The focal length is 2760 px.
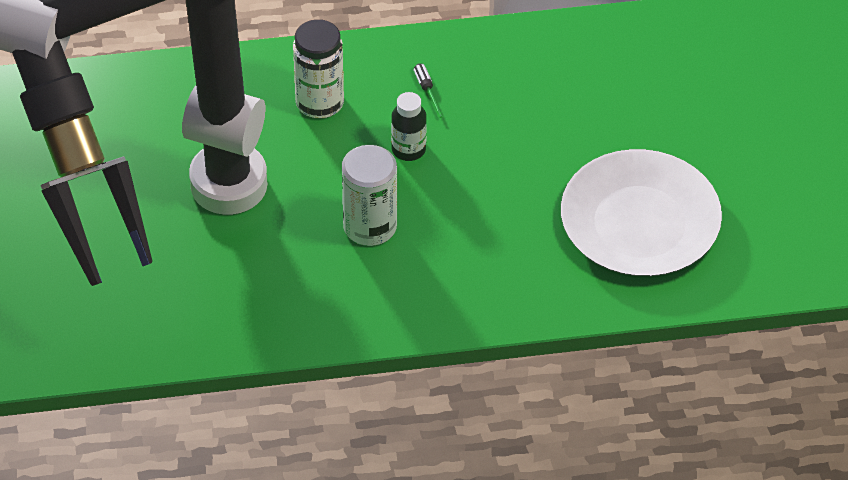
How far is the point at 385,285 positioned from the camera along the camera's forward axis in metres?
3.346

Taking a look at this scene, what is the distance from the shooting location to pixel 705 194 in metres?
3.411

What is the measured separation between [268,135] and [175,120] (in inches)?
4.78

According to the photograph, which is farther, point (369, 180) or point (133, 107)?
point (133, 107)

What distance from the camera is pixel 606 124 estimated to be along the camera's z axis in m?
3.505

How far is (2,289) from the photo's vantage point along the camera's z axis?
3.338 meters

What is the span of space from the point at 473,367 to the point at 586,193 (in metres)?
0.878

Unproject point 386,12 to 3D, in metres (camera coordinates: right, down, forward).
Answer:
(-0.064, -0.388, 4.703)

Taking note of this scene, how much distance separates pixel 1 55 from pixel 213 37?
60.89 inches

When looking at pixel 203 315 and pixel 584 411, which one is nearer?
pixel 203 315

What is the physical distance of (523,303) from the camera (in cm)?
333.1

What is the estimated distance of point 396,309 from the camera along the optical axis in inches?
130.86

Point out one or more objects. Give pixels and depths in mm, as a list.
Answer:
- jar (318, 69): 3426 mm
- can (369, 195): 3300 mm

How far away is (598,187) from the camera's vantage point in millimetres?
3429

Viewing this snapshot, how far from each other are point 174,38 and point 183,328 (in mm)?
1436

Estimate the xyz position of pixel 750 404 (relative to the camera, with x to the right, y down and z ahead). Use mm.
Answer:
(499, 251, 4212)

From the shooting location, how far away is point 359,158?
3310mm

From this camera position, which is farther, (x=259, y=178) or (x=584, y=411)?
(x=584, y=411)
